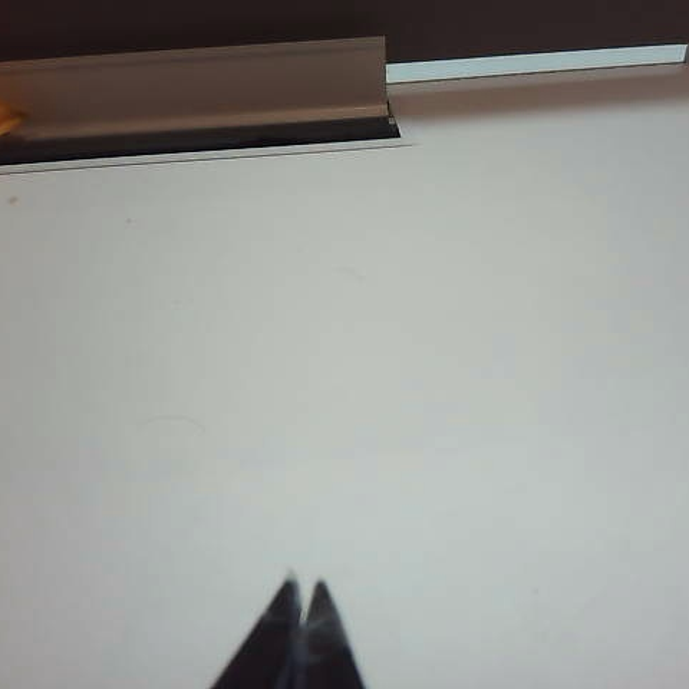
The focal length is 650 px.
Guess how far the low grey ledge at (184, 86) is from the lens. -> Roughly 22.6in from the viewpoint.
